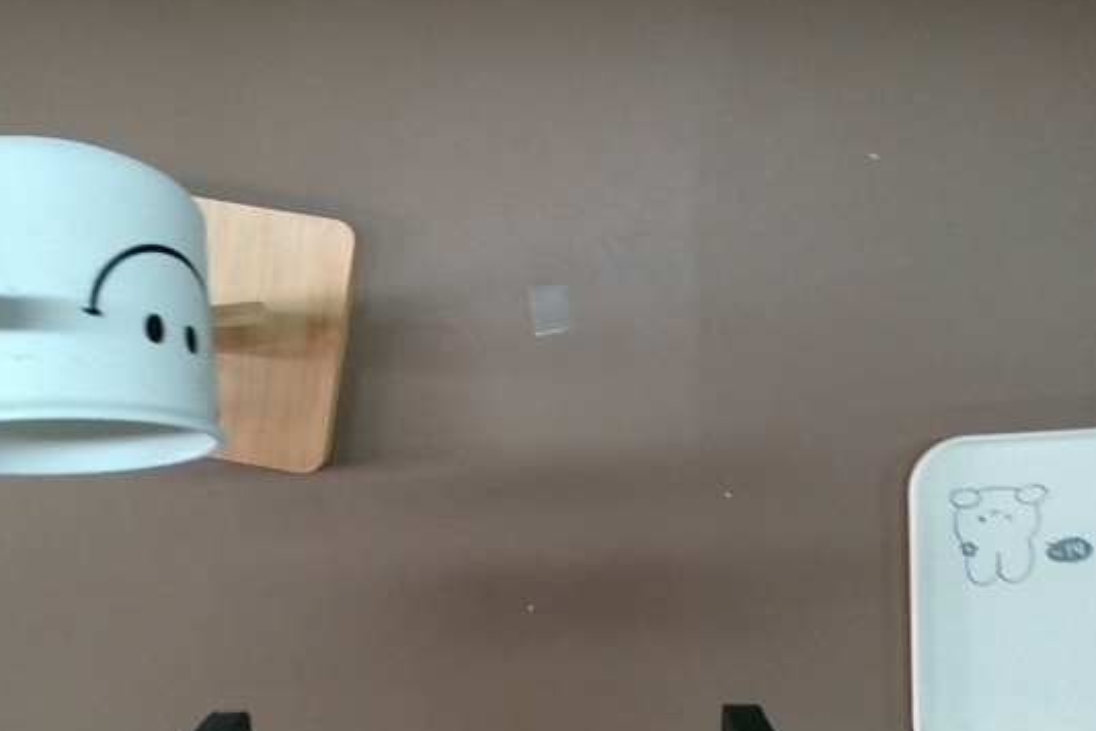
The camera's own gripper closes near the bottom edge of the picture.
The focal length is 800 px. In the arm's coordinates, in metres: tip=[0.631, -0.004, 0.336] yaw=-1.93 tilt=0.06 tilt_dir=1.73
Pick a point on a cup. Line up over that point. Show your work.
Cup: at (54, 315)
Where the gripper would land: (555, 459)
Error right in the image ≈ -0.126 m
Error up in the image ≈ 0.088 m
Image right, in the arm's axes = (cos(yaw), sin(yaw)) = (cos(-1.93), sin(-1.93)) = (-0.352, -0.936)
Image up, in the arm's axes = (-sin(yaw), cos(yaw)) = (0.936, -0.352)
Move = error right * image right + error up * image up = -0.126 * (-0.352, -0.936) + 0.088 * (0.936, -0.352) = (0.127, 0.087) m
New position = tip + move = (0.631, -0.004) + (0.127, 0.087) = (0.758, 0.083) m
Length of the move = sqrt(0.127^2 + 0.087^2) = 0.154 m
Lined up before the move (within 0.02 m)? 0.154 >= 0.02, so no
